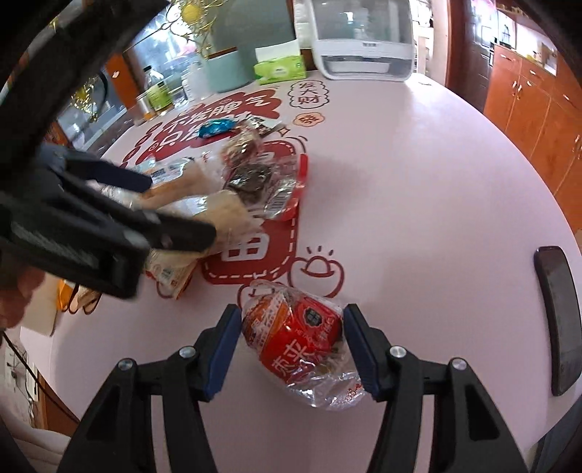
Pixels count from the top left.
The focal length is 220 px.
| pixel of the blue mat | not found |
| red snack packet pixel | (302, 342) |
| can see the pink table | yes |
